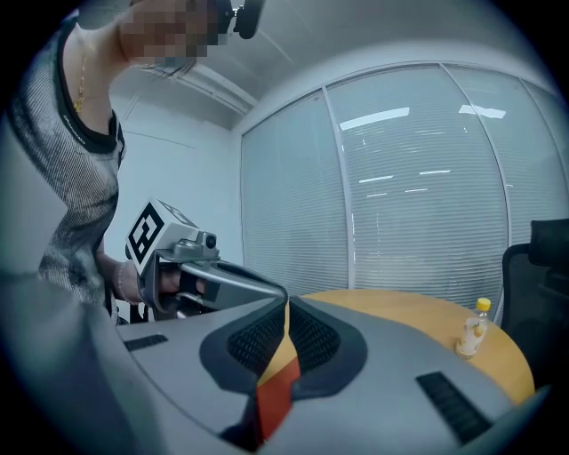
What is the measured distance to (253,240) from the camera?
4.311 feet

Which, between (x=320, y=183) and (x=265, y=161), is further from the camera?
(x=265, y=161)

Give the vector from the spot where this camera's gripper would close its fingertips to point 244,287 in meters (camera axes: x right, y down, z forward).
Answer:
(-0.031, -0.002, 0.004)

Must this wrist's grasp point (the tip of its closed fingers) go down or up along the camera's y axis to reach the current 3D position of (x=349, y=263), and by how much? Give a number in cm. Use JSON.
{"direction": "down", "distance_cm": 15.9}

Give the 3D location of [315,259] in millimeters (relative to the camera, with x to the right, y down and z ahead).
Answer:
(209, 215, 947)

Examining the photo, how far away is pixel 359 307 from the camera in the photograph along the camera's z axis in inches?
20.80

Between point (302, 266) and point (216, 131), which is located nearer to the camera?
point (302, 266)

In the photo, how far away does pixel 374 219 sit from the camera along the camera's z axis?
0.72m

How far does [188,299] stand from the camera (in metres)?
0.12

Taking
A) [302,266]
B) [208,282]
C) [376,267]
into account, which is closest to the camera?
[208,282]

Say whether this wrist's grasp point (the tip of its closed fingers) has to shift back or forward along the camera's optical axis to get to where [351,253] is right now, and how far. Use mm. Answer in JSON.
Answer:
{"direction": "forward", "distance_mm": 686}

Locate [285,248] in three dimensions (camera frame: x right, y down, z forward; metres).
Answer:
(-0.004, 0.149, 1.091)

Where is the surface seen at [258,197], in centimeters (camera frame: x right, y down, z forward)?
(-27.4, -31.9, 127.3)

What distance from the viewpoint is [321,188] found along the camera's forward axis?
35.90 inches

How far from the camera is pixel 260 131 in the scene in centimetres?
126.0

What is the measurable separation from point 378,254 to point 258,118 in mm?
1783

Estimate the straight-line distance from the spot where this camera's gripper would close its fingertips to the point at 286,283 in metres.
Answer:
1.06

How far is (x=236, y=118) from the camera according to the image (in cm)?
153.0

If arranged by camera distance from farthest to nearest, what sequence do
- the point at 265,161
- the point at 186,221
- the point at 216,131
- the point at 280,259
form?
the point at 216,131
the point at 265,161
the point at 280,259
the point at 186,221

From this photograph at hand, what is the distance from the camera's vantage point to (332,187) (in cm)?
86.5

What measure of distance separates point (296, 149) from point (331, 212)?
2.013 feet

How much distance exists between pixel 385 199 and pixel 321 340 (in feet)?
2.86

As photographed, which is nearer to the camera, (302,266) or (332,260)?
(332,260)

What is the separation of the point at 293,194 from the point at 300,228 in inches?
11.11

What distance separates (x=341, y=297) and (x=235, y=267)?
2.308 ft

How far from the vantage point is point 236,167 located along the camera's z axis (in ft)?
4.76

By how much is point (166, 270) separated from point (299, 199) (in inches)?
38.40
